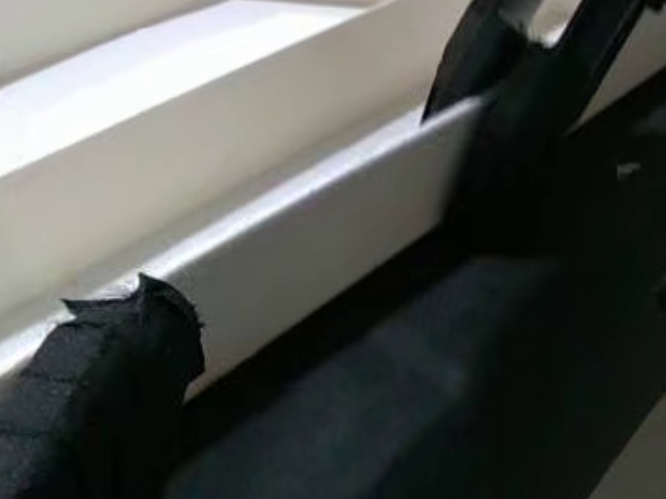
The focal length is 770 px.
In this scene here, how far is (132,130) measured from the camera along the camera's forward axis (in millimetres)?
169

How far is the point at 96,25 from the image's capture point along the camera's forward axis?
26.7cm

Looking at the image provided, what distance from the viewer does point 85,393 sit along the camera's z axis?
74 mm

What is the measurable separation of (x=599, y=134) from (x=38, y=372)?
19.1cm

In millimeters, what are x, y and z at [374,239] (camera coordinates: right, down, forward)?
(9, -3, 167)

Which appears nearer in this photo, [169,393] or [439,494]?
[169,393]

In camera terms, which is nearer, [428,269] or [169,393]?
[169,393]

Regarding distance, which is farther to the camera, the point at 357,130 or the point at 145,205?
the point at 357,130

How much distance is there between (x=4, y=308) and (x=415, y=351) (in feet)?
0.30

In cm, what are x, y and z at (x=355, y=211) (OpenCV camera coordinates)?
(0.4, -0.8, 15.0)

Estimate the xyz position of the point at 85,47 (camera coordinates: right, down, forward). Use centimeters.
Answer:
(-8.7, -7.1, 26.8)

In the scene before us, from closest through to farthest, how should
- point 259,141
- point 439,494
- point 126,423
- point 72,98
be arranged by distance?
point 126,423 < point 439,494 < point 259,141 < point 72,98

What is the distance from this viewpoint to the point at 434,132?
159mm

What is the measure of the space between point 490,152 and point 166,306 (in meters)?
0.11

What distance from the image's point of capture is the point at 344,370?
0.546ft

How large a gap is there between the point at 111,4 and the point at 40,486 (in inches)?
9.24

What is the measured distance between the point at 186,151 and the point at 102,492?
12.1 cm

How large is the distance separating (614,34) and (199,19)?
0.554ft

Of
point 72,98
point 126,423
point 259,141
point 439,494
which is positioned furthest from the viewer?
point 72,98

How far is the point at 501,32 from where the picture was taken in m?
0.17

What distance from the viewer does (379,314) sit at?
0.581 feet

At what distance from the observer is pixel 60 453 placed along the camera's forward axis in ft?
0.22

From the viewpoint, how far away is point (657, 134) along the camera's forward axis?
227 mm
